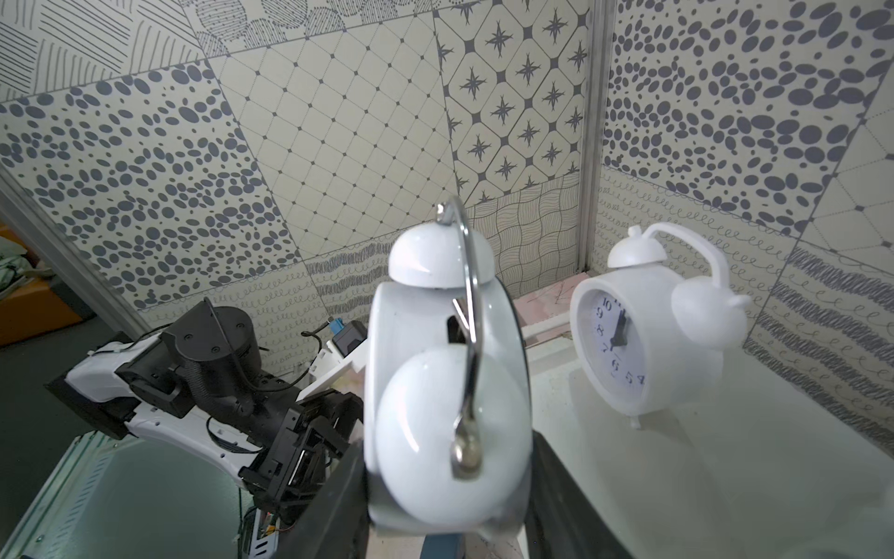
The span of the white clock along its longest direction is 12 centimeters.
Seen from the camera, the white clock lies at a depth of 17 centimeters.
